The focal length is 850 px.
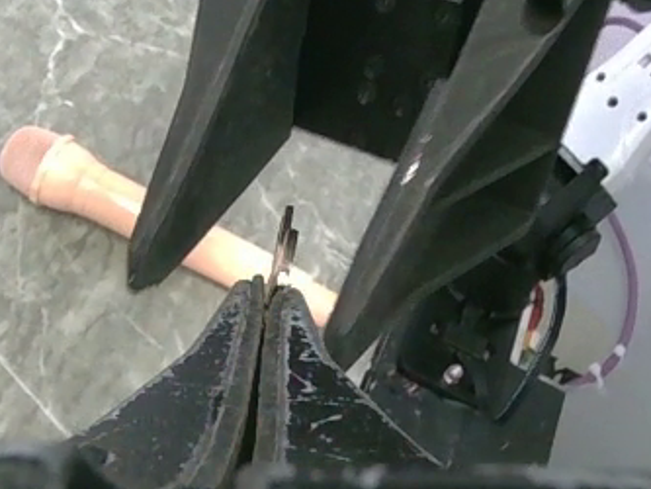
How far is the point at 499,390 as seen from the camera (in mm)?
556

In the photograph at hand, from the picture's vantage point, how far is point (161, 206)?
0.167 metres

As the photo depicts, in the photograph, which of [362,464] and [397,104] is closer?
[362,464]

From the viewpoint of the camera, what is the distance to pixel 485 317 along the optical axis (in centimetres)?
57.9

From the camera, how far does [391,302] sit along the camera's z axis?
0.163m

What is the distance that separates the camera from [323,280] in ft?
1.921

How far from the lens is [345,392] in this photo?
0.319 ft

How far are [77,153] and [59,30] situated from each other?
0.183 metres

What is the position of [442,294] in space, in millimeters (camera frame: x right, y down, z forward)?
(80, 34, 584)

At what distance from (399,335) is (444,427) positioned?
0.068 metres

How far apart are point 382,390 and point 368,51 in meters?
0.363

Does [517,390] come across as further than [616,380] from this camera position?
No

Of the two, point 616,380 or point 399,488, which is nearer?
point 399,488

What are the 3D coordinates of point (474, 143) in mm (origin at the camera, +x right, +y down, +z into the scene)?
(29, -20, 165)

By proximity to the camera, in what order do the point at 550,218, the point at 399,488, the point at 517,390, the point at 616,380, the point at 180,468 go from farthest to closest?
the point at 616,380
the point at 517,390
the point at 550,218
the point at 180,468
the point at 399,488

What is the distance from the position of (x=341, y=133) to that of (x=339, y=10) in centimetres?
3.4

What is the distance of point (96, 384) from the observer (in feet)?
1.598

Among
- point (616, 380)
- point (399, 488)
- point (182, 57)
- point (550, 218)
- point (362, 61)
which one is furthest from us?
point (182, 57)

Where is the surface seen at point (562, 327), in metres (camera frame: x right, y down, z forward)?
(0.171, 0.060, 0.619)

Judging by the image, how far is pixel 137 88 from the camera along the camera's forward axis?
25.50 inches

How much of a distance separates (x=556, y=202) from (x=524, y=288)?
91 millimetres

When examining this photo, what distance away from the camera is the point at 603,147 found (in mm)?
489

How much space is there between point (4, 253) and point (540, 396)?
1.181 ft
